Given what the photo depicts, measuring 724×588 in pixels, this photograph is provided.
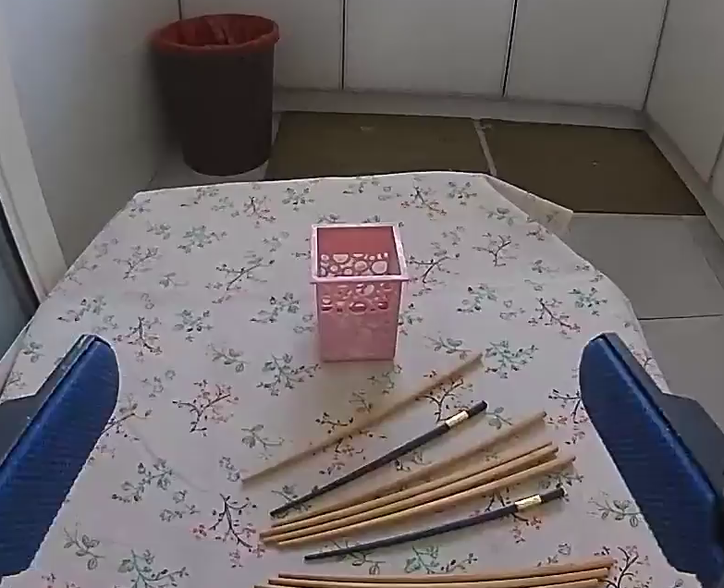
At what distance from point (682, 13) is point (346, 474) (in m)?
1.265

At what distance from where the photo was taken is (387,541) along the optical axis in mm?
389

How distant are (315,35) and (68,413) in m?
1.311

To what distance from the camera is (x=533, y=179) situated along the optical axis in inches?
48.05

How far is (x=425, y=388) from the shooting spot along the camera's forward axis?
19.32 inches

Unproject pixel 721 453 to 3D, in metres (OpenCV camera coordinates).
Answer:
(0.059, 0.030, 0.080)

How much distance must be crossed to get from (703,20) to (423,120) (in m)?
0.745

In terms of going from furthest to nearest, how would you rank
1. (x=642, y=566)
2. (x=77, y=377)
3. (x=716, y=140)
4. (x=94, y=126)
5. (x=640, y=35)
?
(x=640, y=35) > (x=716, y=140) > (x=94, y=126) > (x=642, y=566) > (x=77, y=377)

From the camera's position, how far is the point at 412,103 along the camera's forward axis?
1374 millimetres

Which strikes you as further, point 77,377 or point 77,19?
point 77,19

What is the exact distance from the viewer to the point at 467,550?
1.268 feet

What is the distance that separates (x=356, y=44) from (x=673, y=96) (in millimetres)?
796

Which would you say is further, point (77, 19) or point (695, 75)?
point (695, 75)

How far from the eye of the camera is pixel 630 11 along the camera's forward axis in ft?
3.786

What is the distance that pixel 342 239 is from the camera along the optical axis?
50.5 centimetres

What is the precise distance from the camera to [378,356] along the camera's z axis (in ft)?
1.690

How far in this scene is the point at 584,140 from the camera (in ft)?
4.464

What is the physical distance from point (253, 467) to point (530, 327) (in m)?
0.294

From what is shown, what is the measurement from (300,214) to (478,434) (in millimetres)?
335

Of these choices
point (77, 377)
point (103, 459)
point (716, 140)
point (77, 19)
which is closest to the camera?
point (77, 377)

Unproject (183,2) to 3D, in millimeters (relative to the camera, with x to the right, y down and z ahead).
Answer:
(-430, -679, 1178)

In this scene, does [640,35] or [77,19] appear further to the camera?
[640,35]

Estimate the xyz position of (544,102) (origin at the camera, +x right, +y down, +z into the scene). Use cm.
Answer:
(47.2, -47.8, 135.0)
